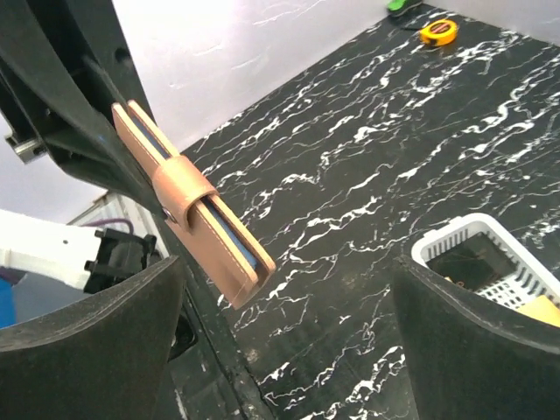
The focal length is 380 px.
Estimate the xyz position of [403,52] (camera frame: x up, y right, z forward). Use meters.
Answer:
(0.317, 0.249, 0.753)

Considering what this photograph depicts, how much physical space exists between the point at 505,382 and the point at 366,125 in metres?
0.631

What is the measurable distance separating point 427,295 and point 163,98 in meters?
0.718

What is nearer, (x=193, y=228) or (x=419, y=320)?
(x=419, y=320)

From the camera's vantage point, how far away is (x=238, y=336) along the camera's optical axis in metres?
0.507

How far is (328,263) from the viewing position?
527 millimetres

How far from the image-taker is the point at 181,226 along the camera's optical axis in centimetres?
17.3

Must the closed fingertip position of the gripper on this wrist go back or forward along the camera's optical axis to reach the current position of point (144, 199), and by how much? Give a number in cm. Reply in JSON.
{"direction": "forward", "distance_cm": 5.4}

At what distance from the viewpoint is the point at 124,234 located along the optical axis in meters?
0.500

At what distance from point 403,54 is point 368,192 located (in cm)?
34.8

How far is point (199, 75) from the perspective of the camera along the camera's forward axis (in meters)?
0.738

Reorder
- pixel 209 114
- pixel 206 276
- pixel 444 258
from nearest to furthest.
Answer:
pixel 444 258 → pixel 206 276 → pixel 209 114

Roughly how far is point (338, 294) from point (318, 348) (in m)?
0.074

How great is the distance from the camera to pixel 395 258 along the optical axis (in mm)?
497

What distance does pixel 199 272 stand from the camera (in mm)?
599

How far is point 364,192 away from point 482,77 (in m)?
0.304

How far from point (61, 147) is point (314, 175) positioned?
1.490 ft

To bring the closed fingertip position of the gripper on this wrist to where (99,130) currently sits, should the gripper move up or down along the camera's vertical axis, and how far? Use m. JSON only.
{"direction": "up", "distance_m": 0.060}

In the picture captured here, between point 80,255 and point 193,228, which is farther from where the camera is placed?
point 80,255

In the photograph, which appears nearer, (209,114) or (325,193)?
(325,193)

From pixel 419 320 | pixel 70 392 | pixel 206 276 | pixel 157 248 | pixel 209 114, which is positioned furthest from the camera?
pixel 209 114

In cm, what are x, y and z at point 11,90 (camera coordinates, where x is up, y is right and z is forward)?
(5.8, -13.1, 18.8)

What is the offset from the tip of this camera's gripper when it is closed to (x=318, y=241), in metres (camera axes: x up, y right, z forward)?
(-0.025, 0.053, 0.405)

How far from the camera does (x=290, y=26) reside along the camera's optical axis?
2.507 ft

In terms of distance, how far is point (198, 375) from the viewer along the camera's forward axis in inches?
19.53

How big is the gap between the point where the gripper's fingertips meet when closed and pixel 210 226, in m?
0.035

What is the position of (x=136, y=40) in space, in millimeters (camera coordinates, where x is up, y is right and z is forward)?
(287, -243, 650)
